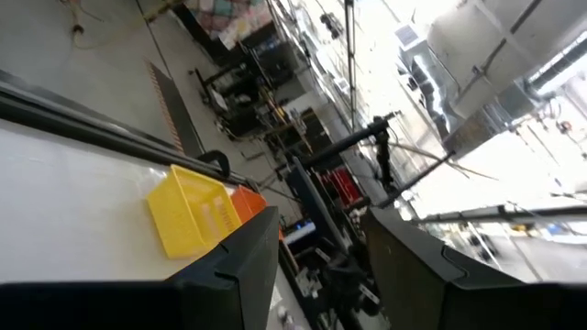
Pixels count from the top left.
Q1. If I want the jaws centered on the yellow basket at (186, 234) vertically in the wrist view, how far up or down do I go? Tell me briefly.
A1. It's 141 mm down.

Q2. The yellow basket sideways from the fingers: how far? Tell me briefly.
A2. Close to 143 mm to the left.

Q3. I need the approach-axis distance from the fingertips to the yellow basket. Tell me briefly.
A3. The yellow basket is 210 mm ahead.

